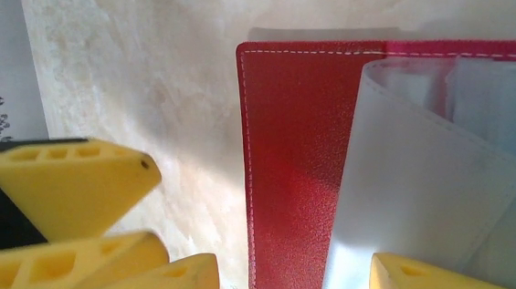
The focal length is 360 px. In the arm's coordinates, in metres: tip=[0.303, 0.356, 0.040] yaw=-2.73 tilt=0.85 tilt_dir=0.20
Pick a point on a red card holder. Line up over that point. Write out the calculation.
Red card holder: at (299, 86)
Spot straight below the gripper: (335, 246)
Error right in the image ≈ -0.022 m
Error up in the image ≈ 0.044 m
Image right, in the arm's axes = (cos(yaw), sin(yaw)) = (cos(-2.73), sin(-2.73)) = (-0.916, -0.400)
Image up, in the arm's axes = (-sin(yaw), cos(yaw)) = (0.400, -0.916)
Move = error right × image right + error up × image up = -0.022 × (-0.916, -0.400) + 0.044 × (0.400, -0.916) = (0.038, -0.032) m
Goal = tip + move = (0.303, 0.356) + (0.038, -0.032) = (0.341, 0.324) m
Length of the move = √(0.038² + (-0.032)²) = 0.050 m
Lined up to begin with (within 0.02 m)? 0.050 ≥ 0.02, so no
